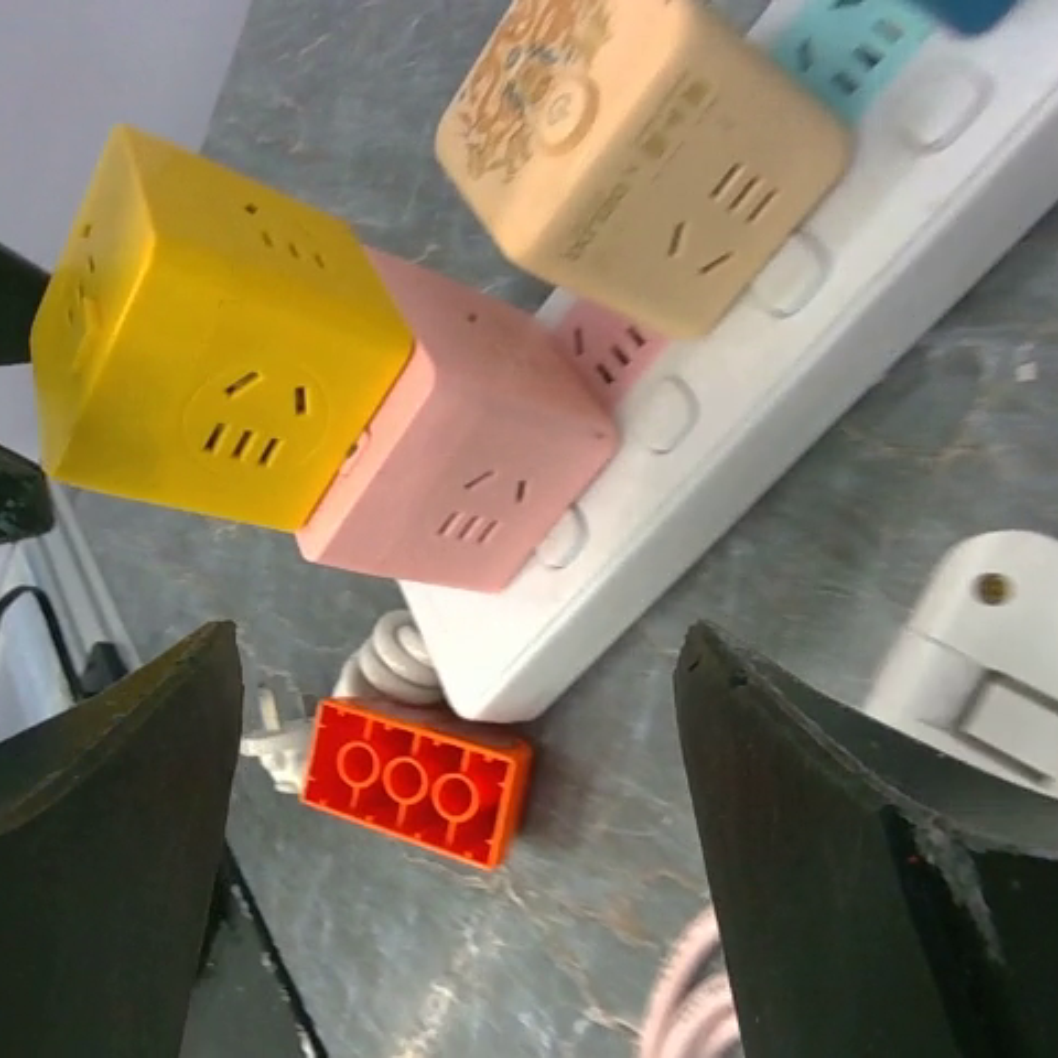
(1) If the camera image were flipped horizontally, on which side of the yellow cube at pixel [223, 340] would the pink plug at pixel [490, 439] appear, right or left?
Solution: left
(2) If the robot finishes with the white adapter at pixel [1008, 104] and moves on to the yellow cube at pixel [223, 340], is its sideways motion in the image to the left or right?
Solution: left
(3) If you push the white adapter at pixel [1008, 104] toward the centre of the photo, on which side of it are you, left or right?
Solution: right
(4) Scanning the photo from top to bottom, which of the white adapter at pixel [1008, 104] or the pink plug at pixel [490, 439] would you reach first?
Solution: the white adapter
